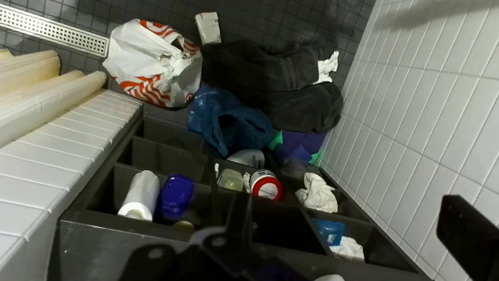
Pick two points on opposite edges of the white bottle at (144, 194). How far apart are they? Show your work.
Actual span ~ 6.2 cm
Edges: (128, 191), (157, 198)
Apparent span = sqrt((157 - 128)**2 + (198 - 191)**2) = 30 px
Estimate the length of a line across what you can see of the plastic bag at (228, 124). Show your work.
Actual span ~ 34.2 cm
Edges: (191, 102), (264, 147)
Apparent span = sqrt((264 - 191)**2 + (147 - 102)**2) = 86 px
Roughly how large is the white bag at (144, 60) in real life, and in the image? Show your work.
Actual span ~ 34.6 cm
Edges: (108, 50), (200, 76)
Apparent span = sqrt((200 - 108)**2 + (76 - 50)**2) = 96 px
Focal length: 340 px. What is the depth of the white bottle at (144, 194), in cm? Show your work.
Depth = focal length * actual span / apparent span = 340 * 6.2 / 30 = 70.3 cm
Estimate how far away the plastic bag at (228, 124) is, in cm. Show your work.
Depth = focal length * actual span / apparent span = 340 * 34.2 / 86 = 135.2 cm
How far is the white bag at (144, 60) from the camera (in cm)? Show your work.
Depth = focal length * actual span / apparent span = 340 * 34.6 / 96 = 122.5 cm
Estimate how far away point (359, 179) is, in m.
1.261
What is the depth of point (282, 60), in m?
1.418
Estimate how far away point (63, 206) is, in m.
0.552
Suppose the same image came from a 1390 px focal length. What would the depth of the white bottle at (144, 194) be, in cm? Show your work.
Depth = focal length * actual span / apparent span = 1390 * 6.2 / 30 = 287.3 cm
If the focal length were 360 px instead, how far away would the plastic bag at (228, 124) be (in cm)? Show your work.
Depth = focal length * actual span / apparent span = 360 * 34.2 / 86 = 143.2 cm
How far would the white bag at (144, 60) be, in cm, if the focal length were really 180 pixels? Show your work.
Depth = focal length * actual span / apparent span = 180 * 34.6 / 96 = 64.9 cm
